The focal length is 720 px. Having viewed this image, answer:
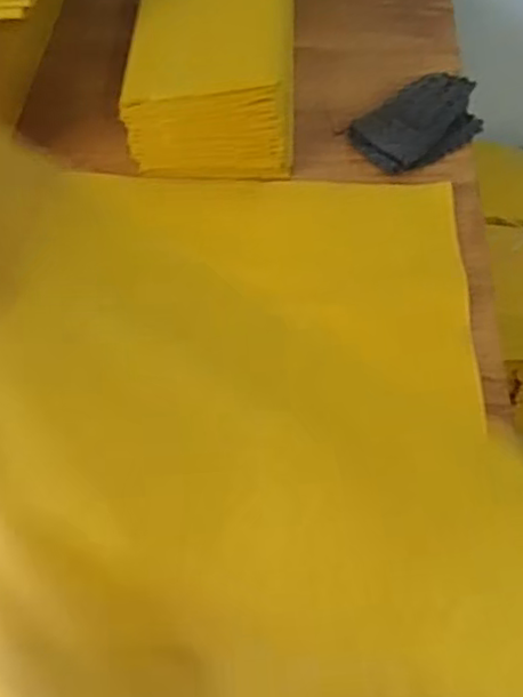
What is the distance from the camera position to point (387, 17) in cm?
70.7

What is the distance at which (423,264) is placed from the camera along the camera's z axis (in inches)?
21.25

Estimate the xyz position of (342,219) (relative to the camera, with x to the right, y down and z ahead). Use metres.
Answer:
(0.063, -0.102, 0.567)

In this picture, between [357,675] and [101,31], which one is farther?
[101,31]

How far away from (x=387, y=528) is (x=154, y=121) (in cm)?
34.7

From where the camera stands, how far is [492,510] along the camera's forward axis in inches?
19.56

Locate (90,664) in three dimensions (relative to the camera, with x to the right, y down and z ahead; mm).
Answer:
(-106, 196, 454)

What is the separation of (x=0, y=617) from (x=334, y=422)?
0.252m

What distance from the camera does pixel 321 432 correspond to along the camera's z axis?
0.526 metres

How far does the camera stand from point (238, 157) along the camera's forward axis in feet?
1.851

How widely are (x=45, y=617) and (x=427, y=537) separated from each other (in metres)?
0.257

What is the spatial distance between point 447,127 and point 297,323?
215 mm

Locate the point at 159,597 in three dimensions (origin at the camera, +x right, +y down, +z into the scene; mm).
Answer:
(-68, 164, 483)

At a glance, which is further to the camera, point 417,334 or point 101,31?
point 101,31

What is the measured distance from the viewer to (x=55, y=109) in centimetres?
63.4

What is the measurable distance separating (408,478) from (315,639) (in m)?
0.126

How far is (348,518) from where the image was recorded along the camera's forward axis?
1.699 ft

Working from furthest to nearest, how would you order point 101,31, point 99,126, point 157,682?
point 101,31, point 99,126, point 157,682

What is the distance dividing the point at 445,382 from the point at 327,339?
8.8 cm

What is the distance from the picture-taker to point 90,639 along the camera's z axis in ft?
1.497

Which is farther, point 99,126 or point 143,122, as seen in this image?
point 99,126

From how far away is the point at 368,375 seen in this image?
527mm

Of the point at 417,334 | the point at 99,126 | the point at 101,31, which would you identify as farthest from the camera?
the point at 101,31
